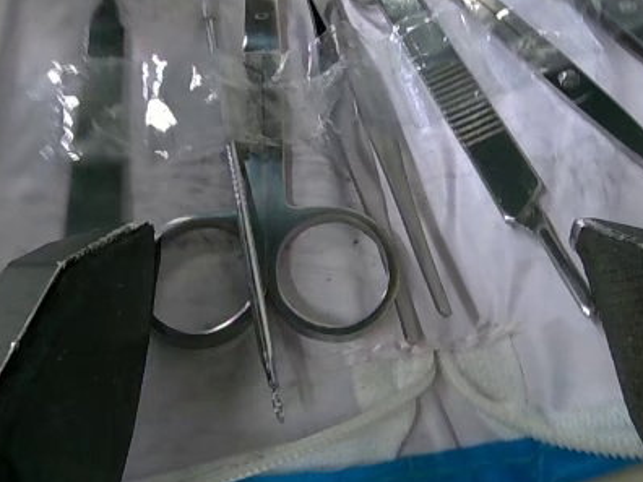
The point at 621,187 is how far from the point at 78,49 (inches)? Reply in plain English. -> I'd say 4.7 inches.
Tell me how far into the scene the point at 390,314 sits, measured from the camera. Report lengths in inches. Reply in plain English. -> That's 4.2 inches.
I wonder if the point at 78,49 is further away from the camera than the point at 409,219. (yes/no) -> Yes
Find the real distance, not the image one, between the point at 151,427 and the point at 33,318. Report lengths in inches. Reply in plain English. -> My estimate is 1.6 inches.
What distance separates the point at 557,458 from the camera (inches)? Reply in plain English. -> 3.8 inches or so.
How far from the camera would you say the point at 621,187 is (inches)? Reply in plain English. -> About 4.7 inches.
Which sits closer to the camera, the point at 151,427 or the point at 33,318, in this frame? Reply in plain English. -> the point at 33,318
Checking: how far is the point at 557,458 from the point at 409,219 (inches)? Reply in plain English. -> 1.8 inches
